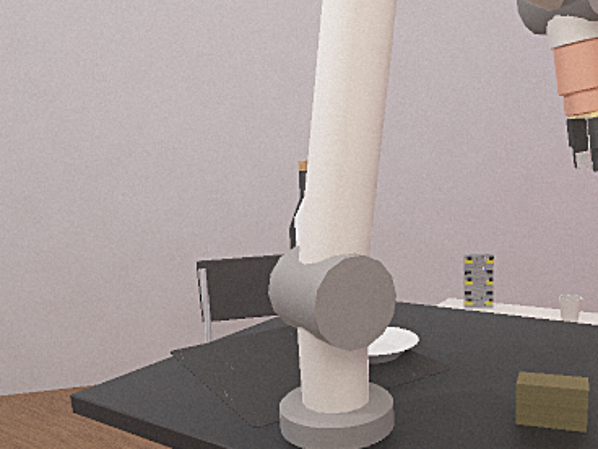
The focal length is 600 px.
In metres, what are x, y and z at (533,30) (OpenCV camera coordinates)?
(0.333, -0.273, 0.852)

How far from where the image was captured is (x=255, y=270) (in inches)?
95.61

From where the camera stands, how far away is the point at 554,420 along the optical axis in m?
0.63

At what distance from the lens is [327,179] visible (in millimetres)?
618

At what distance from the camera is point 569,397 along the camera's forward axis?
617mm

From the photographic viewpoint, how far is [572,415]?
618 millimetres

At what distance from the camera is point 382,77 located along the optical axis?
624mm

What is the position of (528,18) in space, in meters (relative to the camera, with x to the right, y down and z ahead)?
(0.320, -0.283, 0.837)

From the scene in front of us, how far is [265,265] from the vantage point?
2.43m

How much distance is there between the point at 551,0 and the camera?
0.78 m

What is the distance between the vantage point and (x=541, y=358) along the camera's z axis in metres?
0.84

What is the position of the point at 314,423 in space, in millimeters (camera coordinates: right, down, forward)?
(16, 211, 614)
